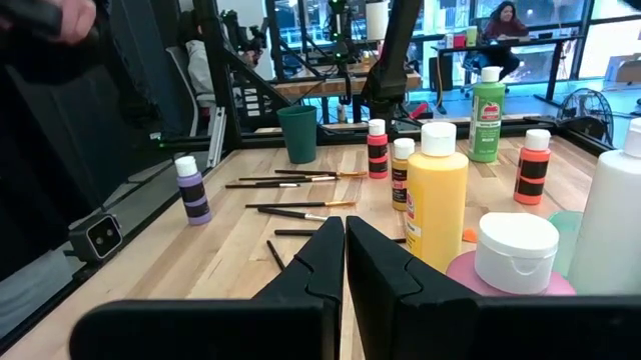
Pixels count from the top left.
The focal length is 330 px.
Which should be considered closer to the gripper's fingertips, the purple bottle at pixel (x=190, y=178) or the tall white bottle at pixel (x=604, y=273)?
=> tall white bottle
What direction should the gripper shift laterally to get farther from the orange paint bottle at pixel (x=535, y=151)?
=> left
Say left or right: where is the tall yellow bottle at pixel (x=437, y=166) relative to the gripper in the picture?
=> right
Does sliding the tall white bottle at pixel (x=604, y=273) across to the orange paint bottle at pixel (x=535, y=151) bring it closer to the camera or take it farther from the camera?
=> farther
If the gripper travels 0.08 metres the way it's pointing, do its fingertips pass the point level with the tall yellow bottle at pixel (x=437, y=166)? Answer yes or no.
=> no
